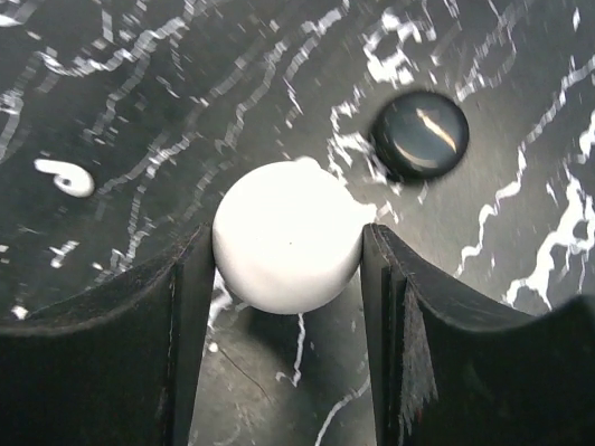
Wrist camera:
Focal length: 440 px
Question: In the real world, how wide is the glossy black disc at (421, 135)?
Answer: About 47 millimetres, judging by the image.

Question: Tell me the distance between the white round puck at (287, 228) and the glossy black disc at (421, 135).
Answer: approx 110 millimetres

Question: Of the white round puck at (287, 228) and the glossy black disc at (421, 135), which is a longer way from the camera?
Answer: The glossy black disc lies farther out.

